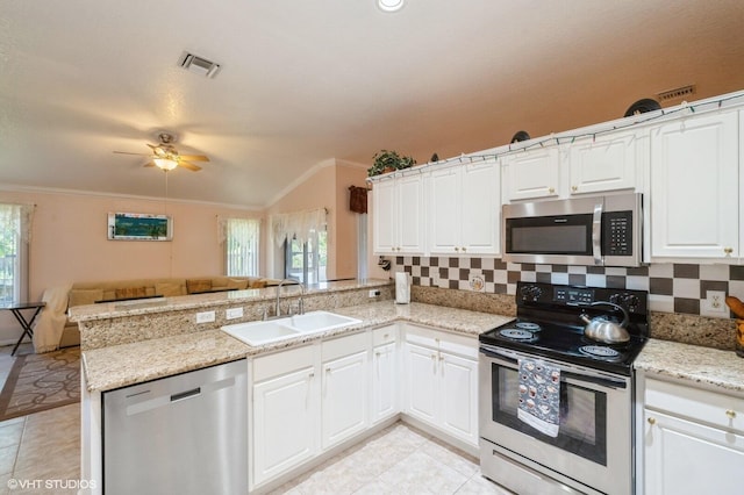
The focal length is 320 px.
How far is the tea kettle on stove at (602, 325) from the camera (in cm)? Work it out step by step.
Endpoints: (580, 316), (629, 317)
Physical span ≈ 27.6 cm
Apparent span = √((629 − 580)² + (317 − 316)²) = 49 px
Distance from the camera = focal length × physical span / apparent span = 320 × 27.6 / 49 = 180.2 cm
